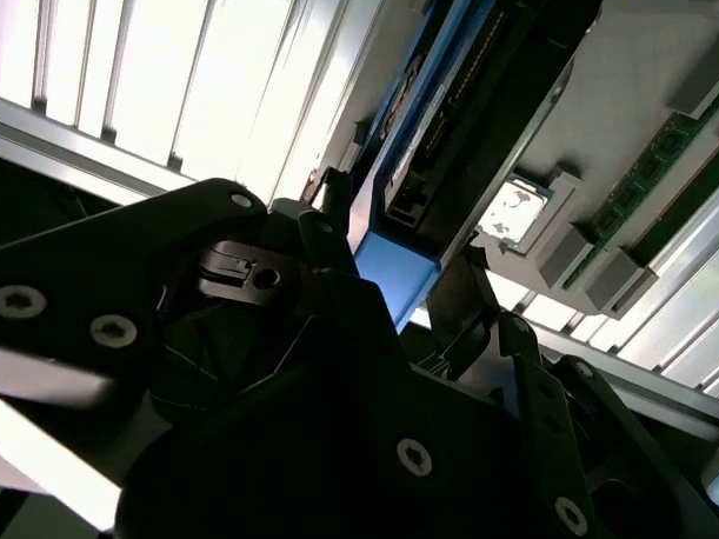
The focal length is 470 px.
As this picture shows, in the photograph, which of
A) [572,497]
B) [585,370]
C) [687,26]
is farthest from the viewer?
[687,26]

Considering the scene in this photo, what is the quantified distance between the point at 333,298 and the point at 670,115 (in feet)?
0.784

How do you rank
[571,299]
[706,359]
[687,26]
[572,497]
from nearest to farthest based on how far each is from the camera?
[572,497]
[687,26]
[571,299]
[706,359]

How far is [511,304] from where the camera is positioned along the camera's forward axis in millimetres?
312

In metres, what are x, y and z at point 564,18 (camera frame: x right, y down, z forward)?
(0.042, -0.051, 0.094)

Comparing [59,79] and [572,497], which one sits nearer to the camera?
[572,497]

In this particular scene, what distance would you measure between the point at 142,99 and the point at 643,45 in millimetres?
259

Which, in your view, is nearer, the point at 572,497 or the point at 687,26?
the point at 572,497

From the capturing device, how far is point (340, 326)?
8.2 centimetres

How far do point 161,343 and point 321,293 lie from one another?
0.033m

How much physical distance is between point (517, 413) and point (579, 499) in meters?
0.018

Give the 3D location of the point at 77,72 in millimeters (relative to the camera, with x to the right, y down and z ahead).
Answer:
(-152, -106, 246)

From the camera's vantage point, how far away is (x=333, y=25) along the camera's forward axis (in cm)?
23.2

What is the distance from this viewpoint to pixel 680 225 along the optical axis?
0.837 ft

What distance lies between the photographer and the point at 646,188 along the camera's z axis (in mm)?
237

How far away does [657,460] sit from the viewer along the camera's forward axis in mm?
95

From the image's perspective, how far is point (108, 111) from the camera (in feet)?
0.841

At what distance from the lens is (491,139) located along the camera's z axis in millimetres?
107

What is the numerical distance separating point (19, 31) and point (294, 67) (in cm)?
14.3

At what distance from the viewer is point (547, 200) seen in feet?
0.836

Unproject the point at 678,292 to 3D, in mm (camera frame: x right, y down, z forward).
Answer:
(208, 15, 302)

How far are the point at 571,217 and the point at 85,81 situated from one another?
0.282 metres

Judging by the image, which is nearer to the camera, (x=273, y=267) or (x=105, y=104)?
(x=273, y=267)
